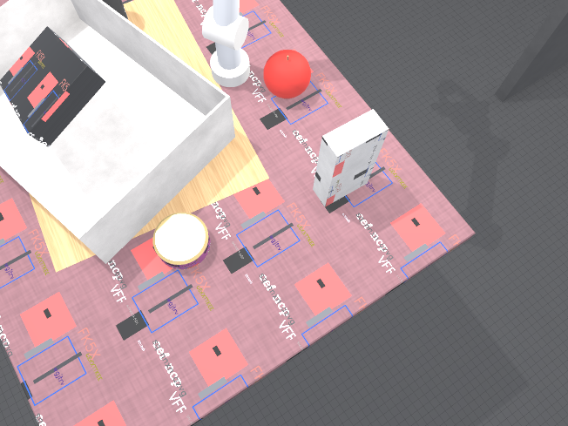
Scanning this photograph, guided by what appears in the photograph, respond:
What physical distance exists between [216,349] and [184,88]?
0.433 metres

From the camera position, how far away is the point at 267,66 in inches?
34.06

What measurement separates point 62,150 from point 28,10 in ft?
0.809

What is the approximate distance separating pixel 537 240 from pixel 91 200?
52.62 inches

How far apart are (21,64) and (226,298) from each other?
50.3 cm

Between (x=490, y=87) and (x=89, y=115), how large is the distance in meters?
1.418

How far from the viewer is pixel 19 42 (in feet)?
2.937

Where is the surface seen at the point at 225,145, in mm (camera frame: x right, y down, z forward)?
(-100, -116, 872)

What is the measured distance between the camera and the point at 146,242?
81.0 cm

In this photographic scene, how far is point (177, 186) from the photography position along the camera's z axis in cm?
82.5

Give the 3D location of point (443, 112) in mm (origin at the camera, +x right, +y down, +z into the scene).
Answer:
(542, -341, 1758)

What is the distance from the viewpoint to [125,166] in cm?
85.5

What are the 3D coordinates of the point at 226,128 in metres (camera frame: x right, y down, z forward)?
(-0.093, -0.138, 0.836)

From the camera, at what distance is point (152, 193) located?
773 millimetres

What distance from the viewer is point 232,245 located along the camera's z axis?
812 millimetres

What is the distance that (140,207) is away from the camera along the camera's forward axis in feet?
2.525

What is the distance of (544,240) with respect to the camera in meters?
1.593
